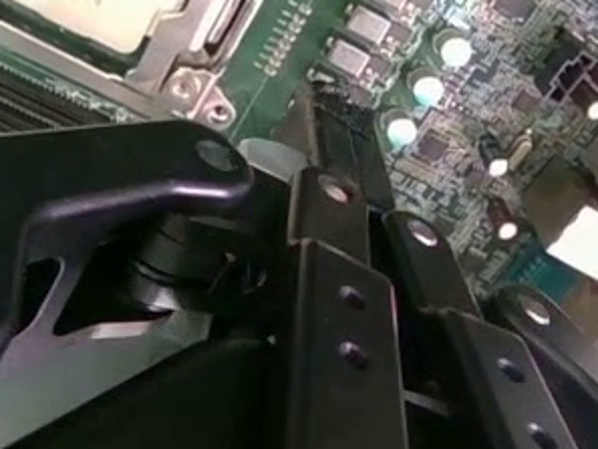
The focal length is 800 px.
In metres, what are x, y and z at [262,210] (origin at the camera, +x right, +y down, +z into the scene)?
(-0.006, -0.002, 0.121)

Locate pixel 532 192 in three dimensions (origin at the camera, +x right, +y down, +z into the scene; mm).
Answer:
(67, -10, 233)

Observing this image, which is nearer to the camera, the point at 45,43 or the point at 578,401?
the point at 578,401

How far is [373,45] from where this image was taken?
0.211 m

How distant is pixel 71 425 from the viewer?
2.83 inches

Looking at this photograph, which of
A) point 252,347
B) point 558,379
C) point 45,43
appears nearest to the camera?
point 252,347

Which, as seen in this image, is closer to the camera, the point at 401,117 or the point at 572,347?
the point at 572,347

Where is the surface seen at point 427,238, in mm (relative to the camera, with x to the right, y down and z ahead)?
(21, 2, 132)

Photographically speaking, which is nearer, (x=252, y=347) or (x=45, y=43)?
(x=252, y=347)

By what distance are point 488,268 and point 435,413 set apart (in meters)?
0.163

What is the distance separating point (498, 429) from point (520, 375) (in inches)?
0.54

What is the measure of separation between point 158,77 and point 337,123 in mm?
74

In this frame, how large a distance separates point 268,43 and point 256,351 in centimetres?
13.6

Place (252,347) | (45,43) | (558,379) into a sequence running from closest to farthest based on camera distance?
(252,347), (558,379), (45,43)

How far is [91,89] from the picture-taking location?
219mm

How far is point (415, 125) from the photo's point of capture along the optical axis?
22.4cm

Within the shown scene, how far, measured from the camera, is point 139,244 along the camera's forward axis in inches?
4.34

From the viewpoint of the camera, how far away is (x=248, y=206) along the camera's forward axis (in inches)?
4.68

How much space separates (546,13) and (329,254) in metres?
0.135

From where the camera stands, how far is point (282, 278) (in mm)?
101

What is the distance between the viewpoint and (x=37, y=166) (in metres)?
0.094

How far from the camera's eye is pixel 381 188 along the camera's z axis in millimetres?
143

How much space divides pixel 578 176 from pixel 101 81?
134 millimetres
